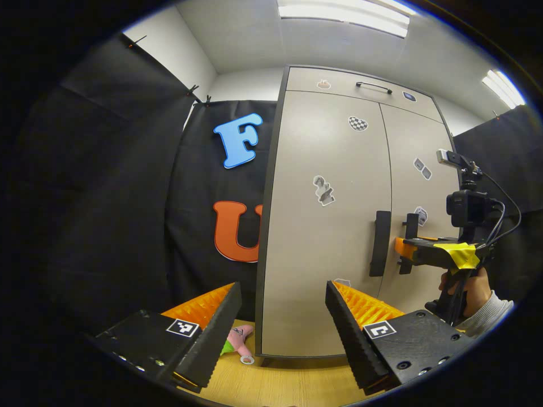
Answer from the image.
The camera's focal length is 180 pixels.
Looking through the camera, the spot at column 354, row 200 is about 31.3 centimetres away.
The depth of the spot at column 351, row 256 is 30.2 centimetres.
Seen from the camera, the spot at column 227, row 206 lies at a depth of 75.5 centimetres.
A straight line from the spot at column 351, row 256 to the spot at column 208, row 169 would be 70.5 centimetres long.
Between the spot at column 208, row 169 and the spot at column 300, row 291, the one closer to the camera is the spot at column 300, row 291.
